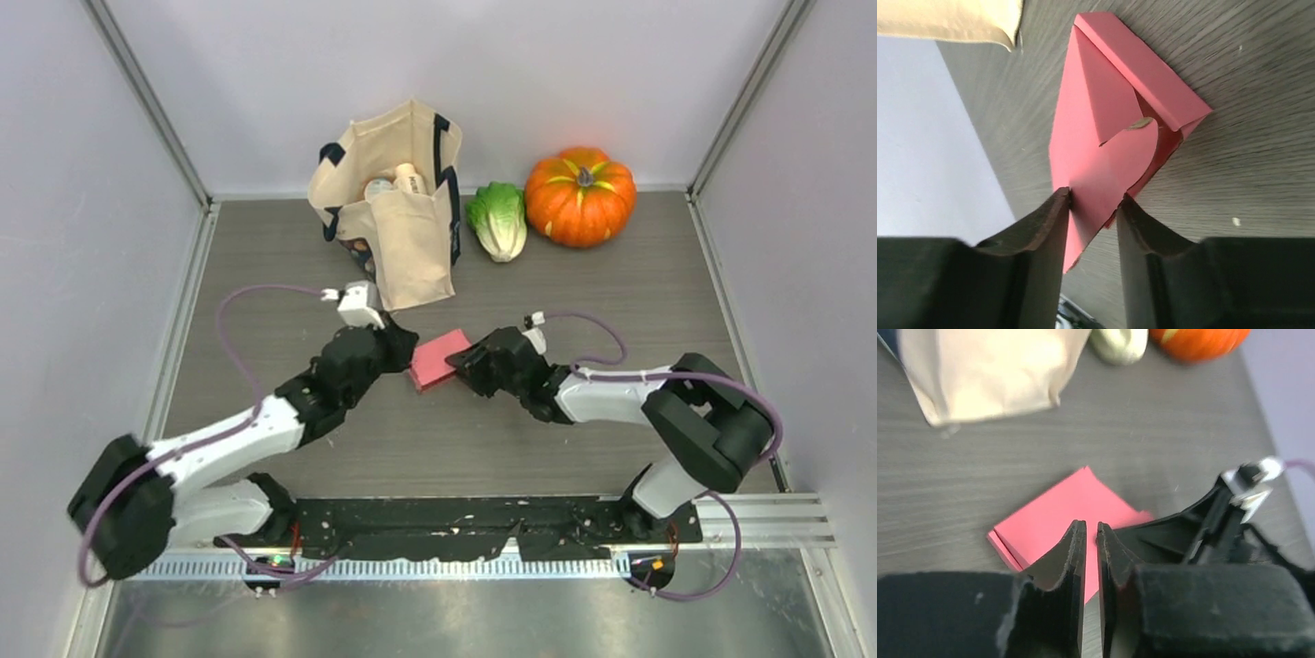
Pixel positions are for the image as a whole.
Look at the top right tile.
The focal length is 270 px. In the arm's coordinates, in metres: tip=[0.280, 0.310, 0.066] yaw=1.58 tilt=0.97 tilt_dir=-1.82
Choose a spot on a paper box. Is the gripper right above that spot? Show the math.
Paper box: at (1110, 123)
Going straight down, the gripper lands at: (1091, 196)
Offset right in the picture ≈ 0.011 m
Offset up in the picture ≈ 0.051 m
Picture right, in the arm's axes = (cos(yaw), sin(yaw)) = (cos(1.58), sin(1.58)) = (-0.009, 1.000)
Picture up, in the arm's axes = (-sin(yaw), cos(yaw)) = (-1.000, -0.009)
Move = offset right * picture right + offset up * picture up = 0.011 * (-0.009, 1.000) + 0.051 * (-1.000, -0.009) = (-0.051, 0.011) m
Target = tip + move = (0.280, 0.310) + (-0.051, 0.011) = (0.229, 0.321) m
Distance to move = sqrt((-0.051)^2 + 0.011^2) = 0.052 m
Lined up (within 0.02 m)? 0.052 >= 0.02, so no
